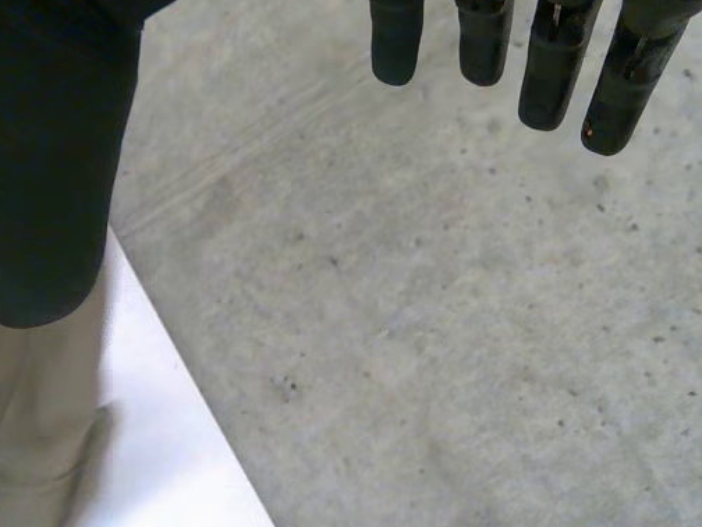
Operator: is the spot at pixel (414, 353) further away than 0.61 m from cam
(yes/no)
Robot: No.
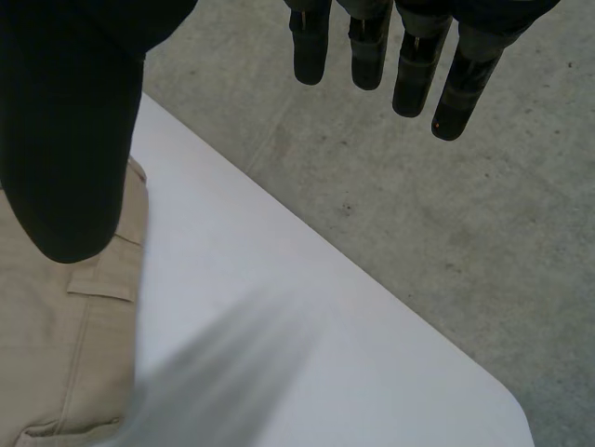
Operator: is the spot at pixel (252, 134) further away than 0.4 m from cam
(yes/no)
Robot: Yes.
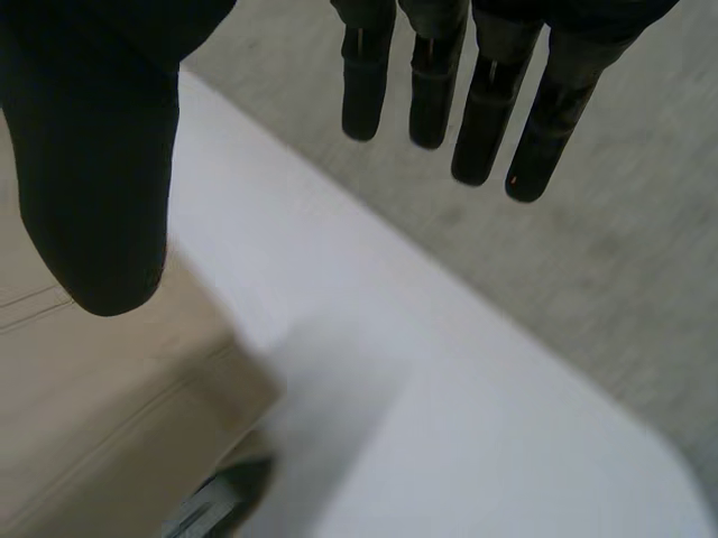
Operator: is the spot at pixel (432, 458) further away than 0.23 m from cam
(yes/no)
Robot: Yes.
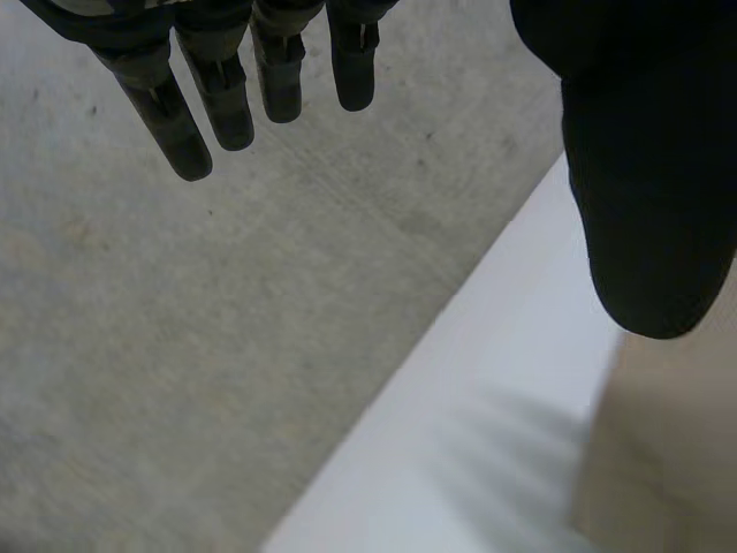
Operator: is the spot at pixel (544, 411) further away than 0.2 m from cam
(yes/no)
Robot: Yes.
